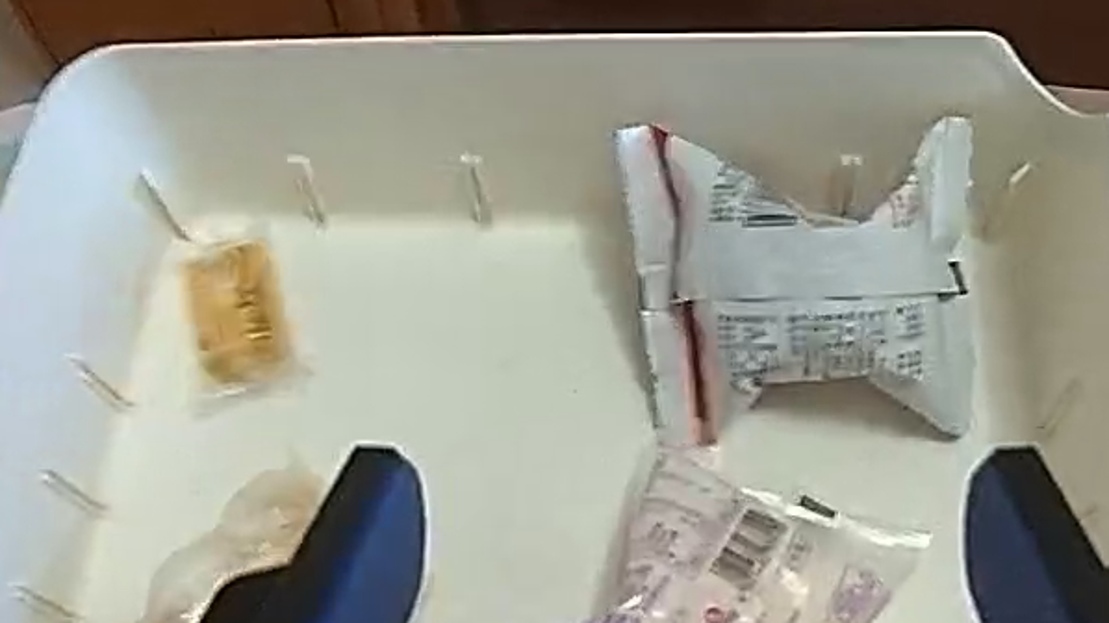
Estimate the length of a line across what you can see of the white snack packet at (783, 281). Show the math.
True size ≈ 9.2 cm
Edge pixels: (640, 285), (963, 277)
Apparent size = sqrt((963 - 640)^2 + (285 - 277)^2) = 323 px
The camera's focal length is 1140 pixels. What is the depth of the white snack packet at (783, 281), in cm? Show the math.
Depth = focal length * true size / apparent size = 1140 * 9.2 / 323 = 32.5 cm
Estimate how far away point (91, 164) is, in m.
0.323
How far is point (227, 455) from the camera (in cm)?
32.9
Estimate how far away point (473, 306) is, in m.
0.359
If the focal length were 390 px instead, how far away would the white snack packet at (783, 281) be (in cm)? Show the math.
Depth = focal length * true size / apparent size = 390 * 9.2 / 323 = 11.1 cm
